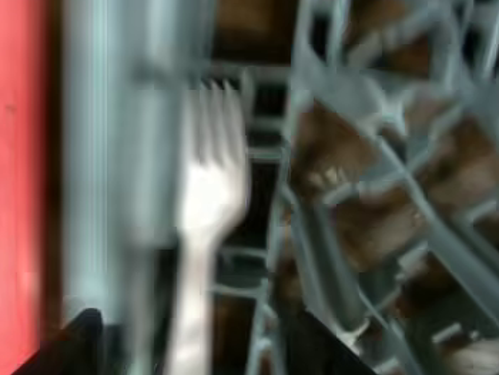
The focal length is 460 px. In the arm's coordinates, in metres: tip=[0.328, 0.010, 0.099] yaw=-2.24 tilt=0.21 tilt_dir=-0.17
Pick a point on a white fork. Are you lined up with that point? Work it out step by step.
White fork: pixel (207, 216)
Where the gripper would land: (213, 228)
Error right in the picture ≈ -0.002 m
Error up in the picture ≈ 0.004 m
Picture right, in the arm's axes = (cos(yaw), sin(yaw)) = (cos(-2.24), sin(-2.24)) = (-0.620, -0.784)
Picture up, in the arm's axes = (-sin(yaw), cos(yaw)) = (0.784, -0.620)
Move = error right * picture right + error up * picture up = -0.002 * (-0.620, -0.784) + 0.004 * (0.784, -0.620) = (0.004, -0.001) m
Goal = tip + move = (0.328, 0.010) + (0.004, -0.001) = (0.332, 0.009) m
Length of the move = sqrt(0.004^2 + (-0.001)^2) = 0.004 m
Lined up (within 0.02 m)? 0.004 < 0.02, so yes
